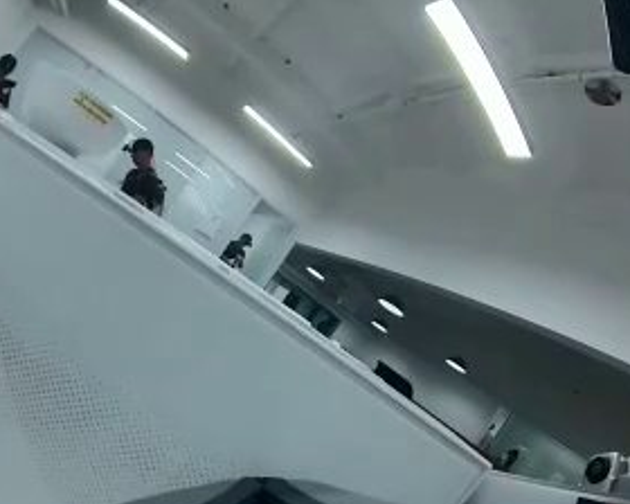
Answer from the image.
Input: Please tell me the depth of the point at column 388, row 217 as seen from the camera. I need it in m. Round it. Leave out the unit.
Output: 4.9
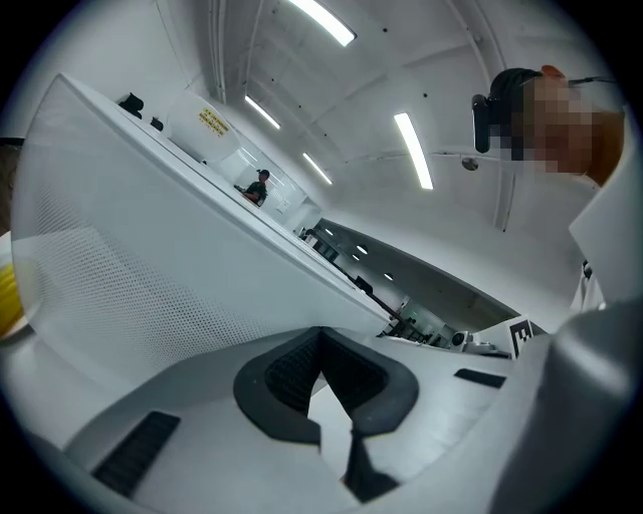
Input: Please tell me the depth of the point at column 356, row 162 as seen from the camera. I need it in m. Round it. Leave out the unit.
Output: 4.0
